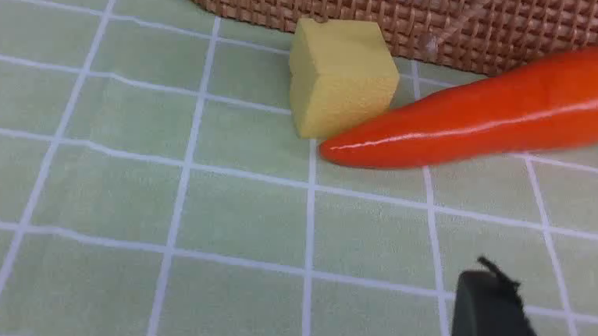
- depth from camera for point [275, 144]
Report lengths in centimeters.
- ~27.4cm
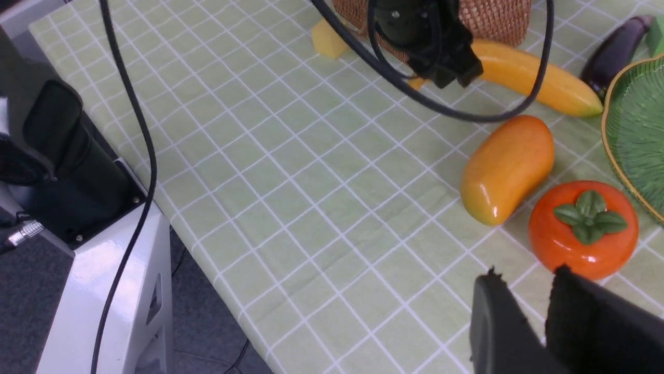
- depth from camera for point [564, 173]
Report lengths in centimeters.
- ~47.3cm
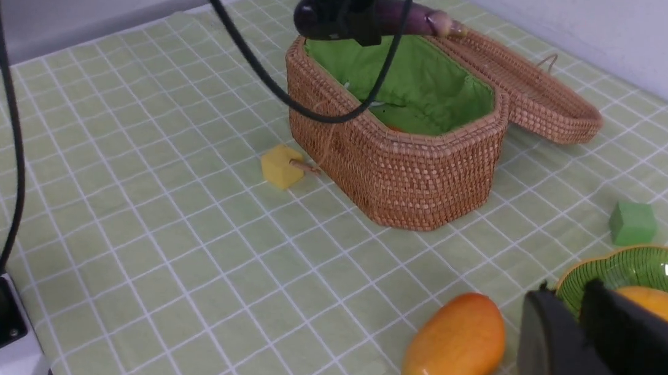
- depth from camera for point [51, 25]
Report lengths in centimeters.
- ~95.0cm
